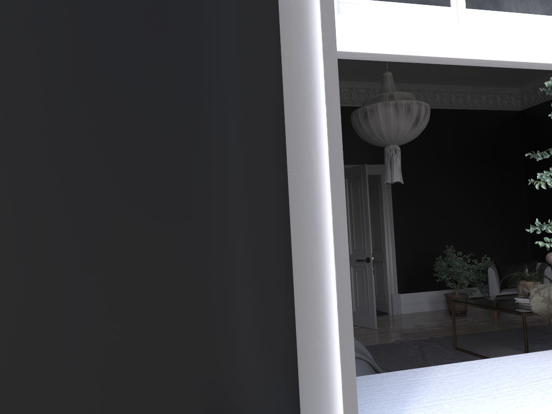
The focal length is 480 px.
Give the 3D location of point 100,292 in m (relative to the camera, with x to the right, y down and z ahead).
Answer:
(-0.39, 0.17, 1.05)

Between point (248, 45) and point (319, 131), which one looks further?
point (248, 45)

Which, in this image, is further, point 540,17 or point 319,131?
point 540,17

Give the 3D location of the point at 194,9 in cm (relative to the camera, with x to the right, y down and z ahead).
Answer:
(-20, -49, 114)

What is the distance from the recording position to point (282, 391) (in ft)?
3.75

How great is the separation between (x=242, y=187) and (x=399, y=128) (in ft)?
12.2

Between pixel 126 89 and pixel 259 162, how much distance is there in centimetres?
35

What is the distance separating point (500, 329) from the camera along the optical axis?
6.38 meters

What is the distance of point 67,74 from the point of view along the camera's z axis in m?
1.06

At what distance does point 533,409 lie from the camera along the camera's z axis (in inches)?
45.7

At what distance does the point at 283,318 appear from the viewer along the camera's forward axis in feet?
3.79

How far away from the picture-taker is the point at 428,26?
4.32ft

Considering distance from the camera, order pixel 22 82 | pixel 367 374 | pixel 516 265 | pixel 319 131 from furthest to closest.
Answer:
pixel 516 265 → pixel 367 374 → pixel 22 82 → pixel 319 131

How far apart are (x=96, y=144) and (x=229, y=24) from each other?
0.43 meters

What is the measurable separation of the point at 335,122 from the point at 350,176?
21.1ft

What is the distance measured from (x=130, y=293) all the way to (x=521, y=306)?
461cm

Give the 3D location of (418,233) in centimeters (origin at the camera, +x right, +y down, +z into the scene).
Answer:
(246, 29, 824)

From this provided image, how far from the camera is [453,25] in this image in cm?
134

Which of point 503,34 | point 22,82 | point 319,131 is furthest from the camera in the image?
point 503,34

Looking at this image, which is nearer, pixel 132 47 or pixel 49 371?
pixel 49 371

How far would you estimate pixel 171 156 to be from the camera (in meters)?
1.11

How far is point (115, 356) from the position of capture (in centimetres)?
105

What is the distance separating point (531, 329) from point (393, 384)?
577 cm
